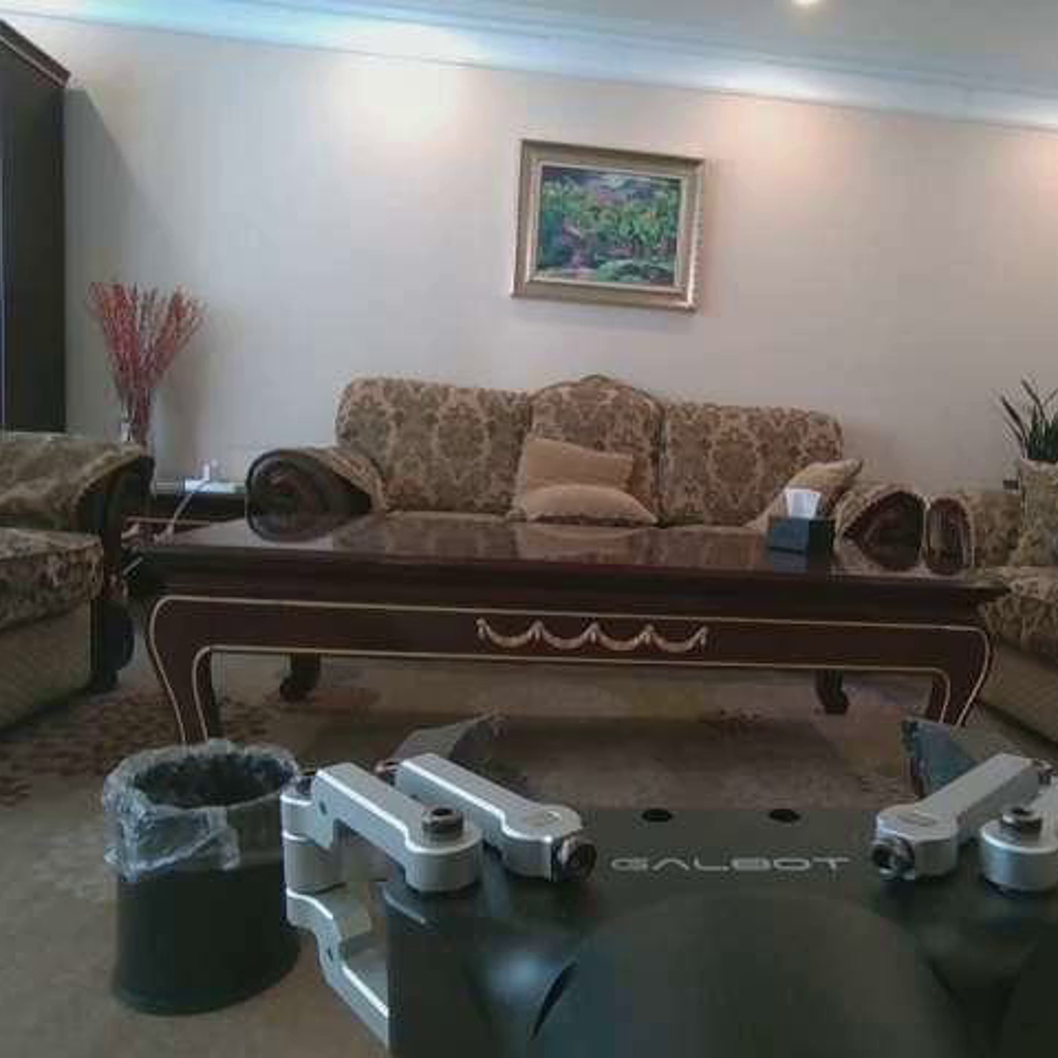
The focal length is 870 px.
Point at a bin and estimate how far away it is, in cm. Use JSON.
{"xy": [201, 871], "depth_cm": 104.3}
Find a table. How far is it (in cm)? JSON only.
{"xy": [560, 607], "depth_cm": 170.8}
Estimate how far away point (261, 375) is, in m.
3.639
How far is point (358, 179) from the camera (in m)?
3.608
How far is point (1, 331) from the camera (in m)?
3.146
